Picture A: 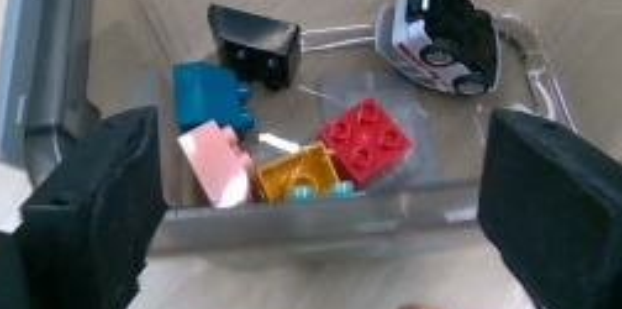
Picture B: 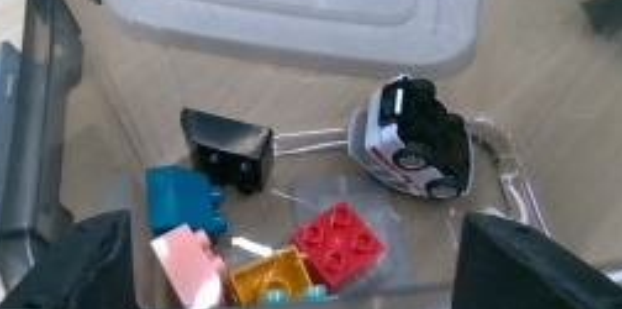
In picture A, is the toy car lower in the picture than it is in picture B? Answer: no
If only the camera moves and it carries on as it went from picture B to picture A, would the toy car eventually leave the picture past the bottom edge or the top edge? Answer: the top edge
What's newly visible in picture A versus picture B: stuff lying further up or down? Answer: down
